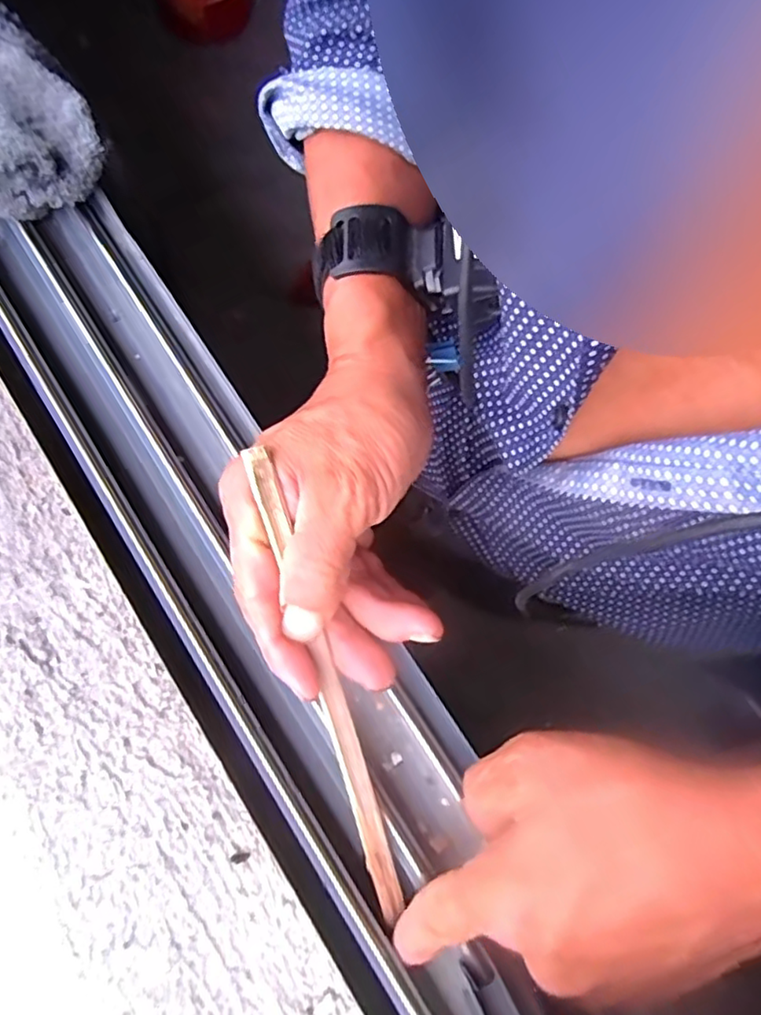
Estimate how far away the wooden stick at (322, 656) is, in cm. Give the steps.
Opposite edges: (253, 446), (397, 917)
Actual size ≈ 20.5 cm
Size in the image = √((397 - 253)² + (917 - 446)²) = 493 px
Focal length ≈ 620 px
Depth = focal length × actual size / size in the image = 620 × 20.5 / 493 = 25.8 cm
